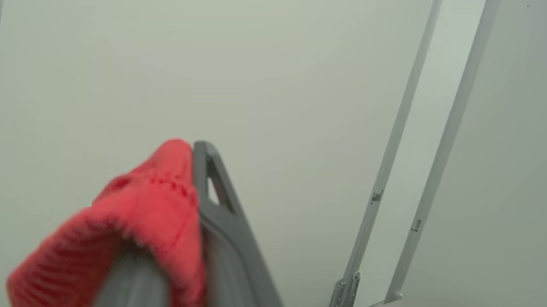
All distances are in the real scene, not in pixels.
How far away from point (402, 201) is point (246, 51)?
2.194 feet

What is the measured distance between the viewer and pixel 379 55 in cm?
99.5

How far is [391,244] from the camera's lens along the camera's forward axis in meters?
1.19

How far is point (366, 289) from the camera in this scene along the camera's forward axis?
1.24 m

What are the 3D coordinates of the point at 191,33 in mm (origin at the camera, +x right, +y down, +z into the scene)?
(-135, -199, 627)

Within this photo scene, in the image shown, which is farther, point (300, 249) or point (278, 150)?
point (300, 249)

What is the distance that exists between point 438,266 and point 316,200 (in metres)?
0.35

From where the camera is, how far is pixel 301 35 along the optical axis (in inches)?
31.35

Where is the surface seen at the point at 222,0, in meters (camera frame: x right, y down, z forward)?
(-0.085, -0.259, 0.646)

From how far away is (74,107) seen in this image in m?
0.54

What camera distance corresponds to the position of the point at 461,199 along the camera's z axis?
1.06m

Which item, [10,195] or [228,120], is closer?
[10,195]

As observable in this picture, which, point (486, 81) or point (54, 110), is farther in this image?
point (486, 81)

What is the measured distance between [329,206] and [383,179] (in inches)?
7.93

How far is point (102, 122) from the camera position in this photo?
57.4 centimetres

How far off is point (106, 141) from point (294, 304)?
30.57 inches

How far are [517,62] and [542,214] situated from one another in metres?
0.34

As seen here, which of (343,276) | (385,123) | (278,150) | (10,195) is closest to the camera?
(10,195)

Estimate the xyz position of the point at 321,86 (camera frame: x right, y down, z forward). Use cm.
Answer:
(10.1, -14.7, 89.2)

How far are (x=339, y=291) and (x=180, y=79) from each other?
894 millimetres

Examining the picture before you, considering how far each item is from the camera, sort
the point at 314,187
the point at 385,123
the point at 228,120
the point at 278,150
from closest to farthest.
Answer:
1. the point at 228,120
2. the point at 278,150
3. the point at 314,187
4. the point at 385,123

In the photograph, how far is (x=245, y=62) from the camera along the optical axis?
72.4 cm

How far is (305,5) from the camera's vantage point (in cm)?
77.6
